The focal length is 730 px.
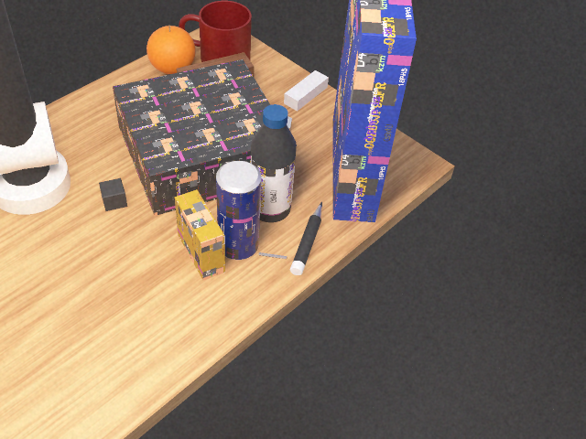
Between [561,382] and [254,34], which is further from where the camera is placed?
[254,34]

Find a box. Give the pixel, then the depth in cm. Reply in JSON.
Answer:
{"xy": [189, 128], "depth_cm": 98.6}

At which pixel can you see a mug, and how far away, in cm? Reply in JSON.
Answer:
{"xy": [222, 39], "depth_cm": 114.2}

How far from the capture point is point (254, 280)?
3.033 feet

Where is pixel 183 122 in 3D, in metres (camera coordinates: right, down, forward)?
(-0.148, -0.132, 0.994)

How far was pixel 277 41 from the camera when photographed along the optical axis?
2.701m

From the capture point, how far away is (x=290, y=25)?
2774mm

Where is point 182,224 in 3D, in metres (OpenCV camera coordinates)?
(-0.138, 0.006, 0.917)

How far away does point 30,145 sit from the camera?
2.969 ft

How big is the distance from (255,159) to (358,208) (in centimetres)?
16.0

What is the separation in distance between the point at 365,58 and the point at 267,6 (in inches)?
84.93

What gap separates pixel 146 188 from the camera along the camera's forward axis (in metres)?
0.980

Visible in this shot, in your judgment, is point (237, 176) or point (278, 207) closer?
point (237, 176)

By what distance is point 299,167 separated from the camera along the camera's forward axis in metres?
1.060

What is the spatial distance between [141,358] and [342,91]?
428 mm

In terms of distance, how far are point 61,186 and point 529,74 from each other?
83.01 inches

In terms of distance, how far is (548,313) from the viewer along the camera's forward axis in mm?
1974

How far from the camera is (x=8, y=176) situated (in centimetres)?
94.8

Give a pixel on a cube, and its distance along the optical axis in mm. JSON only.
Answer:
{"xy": [113, 194], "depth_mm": 965}
